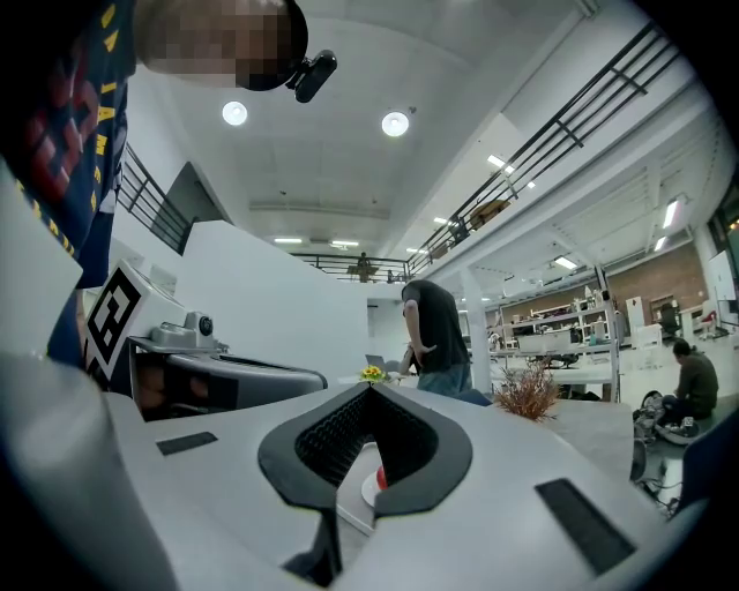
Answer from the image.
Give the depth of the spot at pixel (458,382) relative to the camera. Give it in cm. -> 97.8 centimeters
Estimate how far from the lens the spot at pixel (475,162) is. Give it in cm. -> 319.7 centimeters
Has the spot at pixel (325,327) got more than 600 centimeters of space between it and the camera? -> no
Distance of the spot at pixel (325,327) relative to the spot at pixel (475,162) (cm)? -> 513.8 centimeters
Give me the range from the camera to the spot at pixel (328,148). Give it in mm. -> 3693 millimeters
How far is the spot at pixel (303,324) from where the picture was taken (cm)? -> 299.6 centimeters
